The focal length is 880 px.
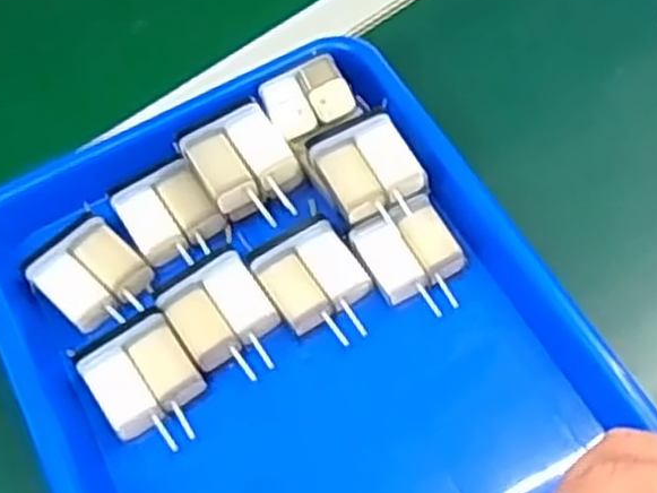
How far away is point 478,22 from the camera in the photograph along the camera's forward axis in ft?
1.85

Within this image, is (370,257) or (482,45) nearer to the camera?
(370,257)

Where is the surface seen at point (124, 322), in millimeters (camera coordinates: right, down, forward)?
(-101, 38, 464)

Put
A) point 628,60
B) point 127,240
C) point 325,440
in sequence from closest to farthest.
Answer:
point 325,440
point 127,240
point 628,60

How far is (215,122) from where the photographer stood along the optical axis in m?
0.48

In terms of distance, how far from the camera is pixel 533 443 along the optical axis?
41.8 cm

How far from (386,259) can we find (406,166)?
5.0cm

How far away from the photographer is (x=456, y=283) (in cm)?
45.2

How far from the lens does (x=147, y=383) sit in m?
0.44

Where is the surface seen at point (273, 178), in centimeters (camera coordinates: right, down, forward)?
(-2.7, -3.6, 46.8)

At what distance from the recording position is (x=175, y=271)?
477 mm

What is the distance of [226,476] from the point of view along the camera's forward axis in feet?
1.40

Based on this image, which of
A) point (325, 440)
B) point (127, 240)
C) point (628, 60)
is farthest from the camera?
point (628, 60)

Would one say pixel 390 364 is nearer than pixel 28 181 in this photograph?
Yes

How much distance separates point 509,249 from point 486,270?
0.71 inches

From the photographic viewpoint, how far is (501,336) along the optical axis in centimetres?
43.9

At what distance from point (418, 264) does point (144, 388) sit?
5.80 inches

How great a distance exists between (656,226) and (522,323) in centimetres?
11.2

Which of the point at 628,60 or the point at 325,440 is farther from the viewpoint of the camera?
the point at 628,60

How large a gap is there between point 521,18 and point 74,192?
29.5 cm

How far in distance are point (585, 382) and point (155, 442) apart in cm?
20.7

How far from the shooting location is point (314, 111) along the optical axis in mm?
481

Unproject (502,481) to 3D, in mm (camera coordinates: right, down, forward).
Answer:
(84, 113, 415)
